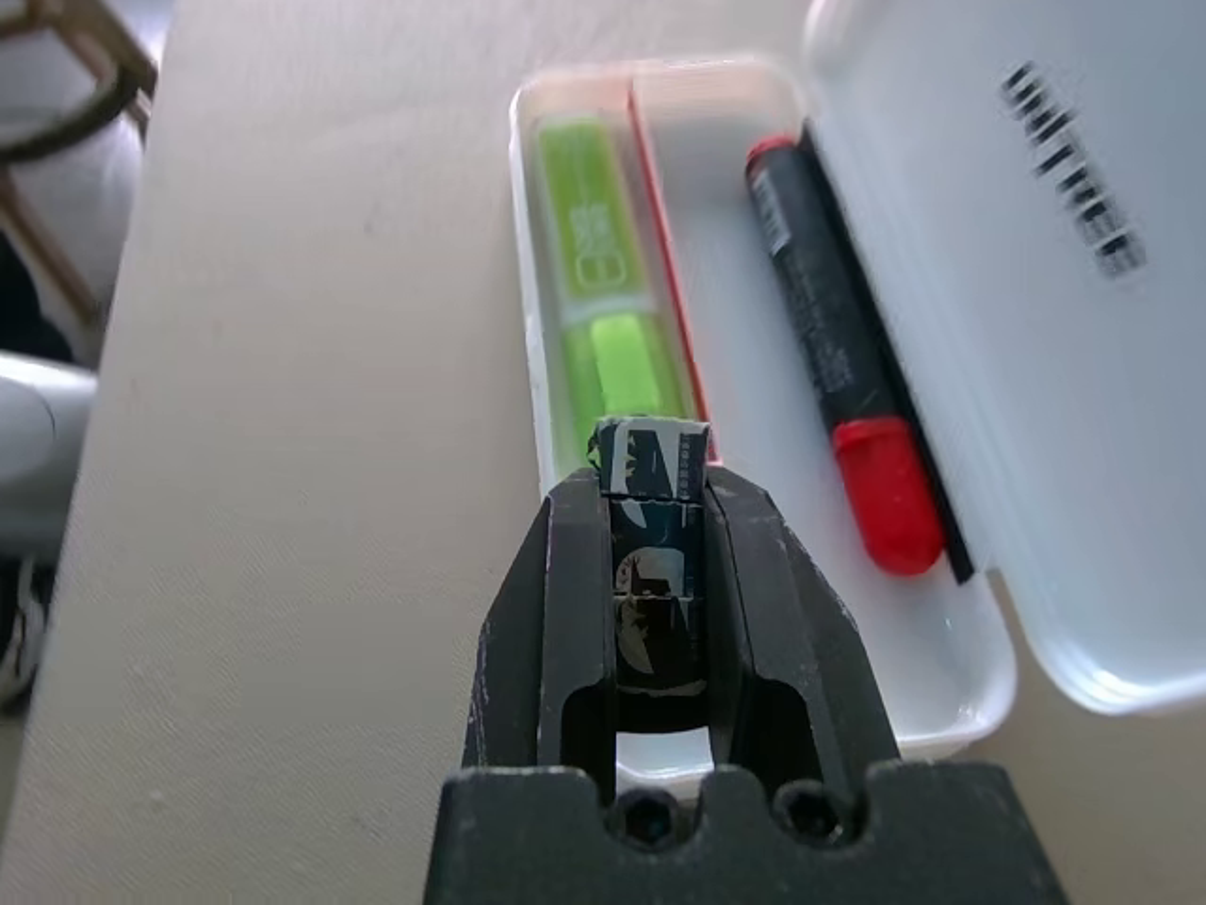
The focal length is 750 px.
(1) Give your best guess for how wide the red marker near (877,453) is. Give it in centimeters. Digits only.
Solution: 1.6
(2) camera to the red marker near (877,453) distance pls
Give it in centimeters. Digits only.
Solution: 16.7
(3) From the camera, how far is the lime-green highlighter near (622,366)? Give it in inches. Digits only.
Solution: 7.2
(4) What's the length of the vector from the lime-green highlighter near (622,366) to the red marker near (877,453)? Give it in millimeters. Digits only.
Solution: 63
